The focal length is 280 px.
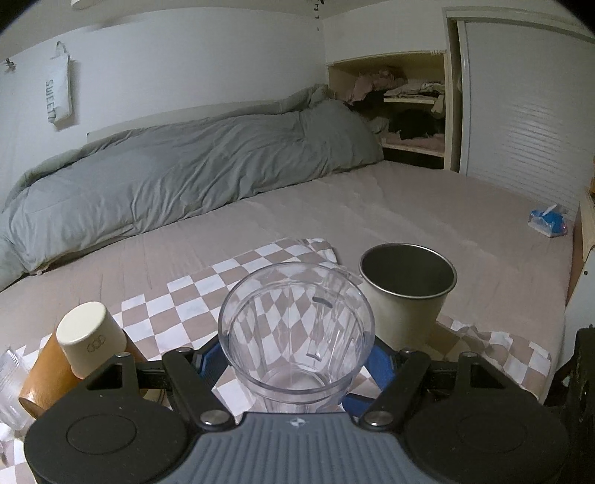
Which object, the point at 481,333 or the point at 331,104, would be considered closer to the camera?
the point at 481,333

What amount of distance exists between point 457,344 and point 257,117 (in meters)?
1.234

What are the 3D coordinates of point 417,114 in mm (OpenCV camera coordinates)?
(675, -875, 1272)

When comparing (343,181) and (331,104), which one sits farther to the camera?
(331,104)

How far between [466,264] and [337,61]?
1.444 meters

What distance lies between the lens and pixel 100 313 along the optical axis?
7.03 inches

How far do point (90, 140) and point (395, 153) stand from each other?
151.9 cm

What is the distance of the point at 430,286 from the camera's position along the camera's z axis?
0.746ft

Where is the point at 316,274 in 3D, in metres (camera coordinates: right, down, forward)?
(0.010, 0.002, 0.143)

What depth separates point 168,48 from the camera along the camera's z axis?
85.4 cm

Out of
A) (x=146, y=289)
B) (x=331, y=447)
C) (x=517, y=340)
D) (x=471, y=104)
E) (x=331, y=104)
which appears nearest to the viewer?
(x=331, y=447)

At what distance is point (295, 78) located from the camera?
1.281 m

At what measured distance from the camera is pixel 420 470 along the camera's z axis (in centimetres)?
4.1

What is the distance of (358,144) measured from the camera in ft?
3.926

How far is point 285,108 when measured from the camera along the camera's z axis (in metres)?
1.273

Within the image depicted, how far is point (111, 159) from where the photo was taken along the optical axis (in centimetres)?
78.7

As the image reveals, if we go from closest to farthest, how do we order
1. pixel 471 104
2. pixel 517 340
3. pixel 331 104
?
pixel 517 340
pixel 471 104
pixel 331 104

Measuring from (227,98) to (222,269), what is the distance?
3.737 ft

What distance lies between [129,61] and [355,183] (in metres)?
1.151

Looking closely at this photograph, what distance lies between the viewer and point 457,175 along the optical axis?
3.324 feet

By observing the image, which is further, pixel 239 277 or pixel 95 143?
pixel 95 143

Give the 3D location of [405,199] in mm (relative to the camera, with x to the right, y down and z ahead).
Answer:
(355, -234, 842)

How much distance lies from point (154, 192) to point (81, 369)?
79.1 cm
